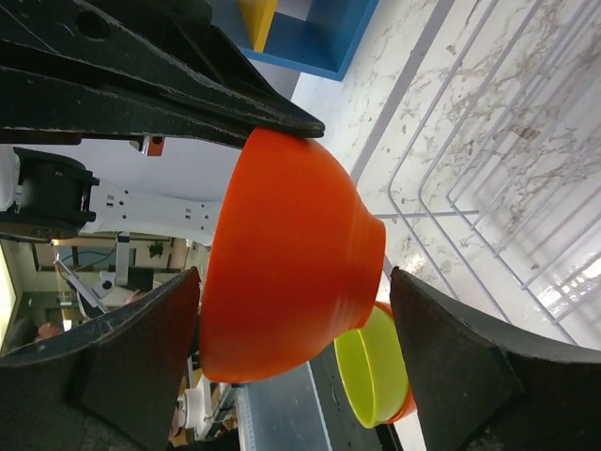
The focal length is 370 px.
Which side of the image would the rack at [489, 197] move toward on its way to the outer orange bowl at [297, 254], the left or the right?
Left

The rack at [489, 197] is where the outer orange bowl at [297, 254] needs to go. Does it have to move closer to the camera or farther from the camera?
Farther

